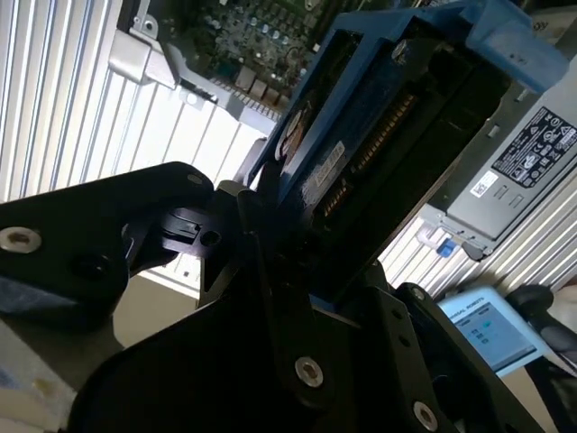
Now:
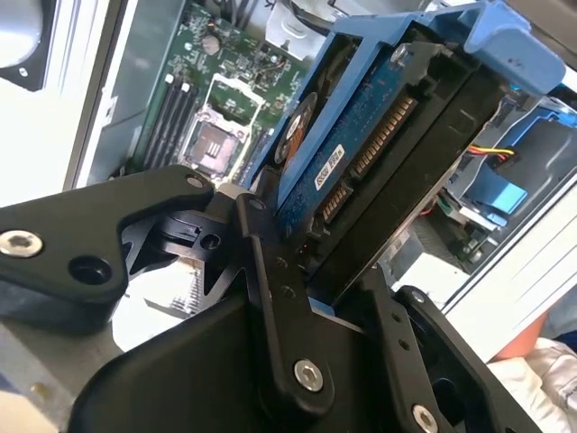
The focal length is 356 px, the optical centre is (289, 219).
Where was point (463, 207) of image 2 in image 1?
out of view
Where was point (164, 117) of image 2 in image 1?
out of view
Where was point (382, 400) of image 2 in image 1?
on the gripper
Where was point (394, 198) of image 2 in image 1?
moved
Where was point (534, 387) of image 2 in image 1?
out of view
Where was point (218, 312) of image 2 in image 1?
on the gripper
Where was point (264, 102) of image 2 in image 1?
out of view
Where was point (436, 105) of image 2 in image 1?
moved
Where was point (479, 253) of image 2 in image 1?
out of view
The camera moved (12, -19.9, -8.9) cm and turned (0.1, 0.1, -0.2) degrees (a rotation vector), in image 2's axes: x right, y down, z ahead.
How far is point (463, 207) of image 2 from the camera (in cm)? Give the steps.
In image 1: out of view, so can't triangulate
Depth by eye ≈ 34.7 cm
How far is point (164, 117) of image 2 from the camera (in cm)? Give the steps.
In image 1: out of view, so can't triangulate
Depth by eye ≈ 44.8 cm
